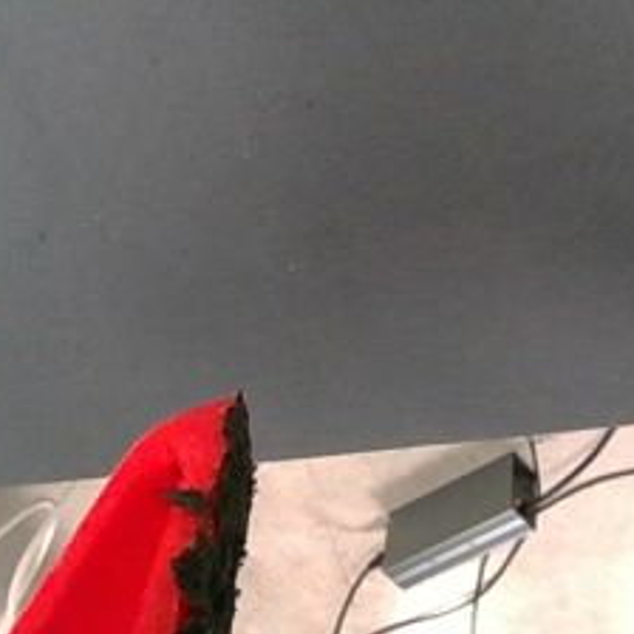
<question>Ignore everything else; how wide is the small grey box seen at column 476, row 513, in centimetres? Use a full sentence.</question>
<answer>From the image, the width of the small grey box seen at column 476, row 513 is estimated at 10.8 centimetres.</answer>
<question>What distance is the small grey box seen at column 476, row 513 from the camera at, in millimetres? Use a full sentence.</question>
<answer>The camera is separated from the small grey box seen at column 476, row 513 by 1486 millimetres.</answer>
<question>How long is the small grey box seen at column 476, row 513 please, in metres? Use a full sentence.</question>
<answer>In real life, the small grey box seen at column 476, row 513 is about 0.240 metres long.</answer>
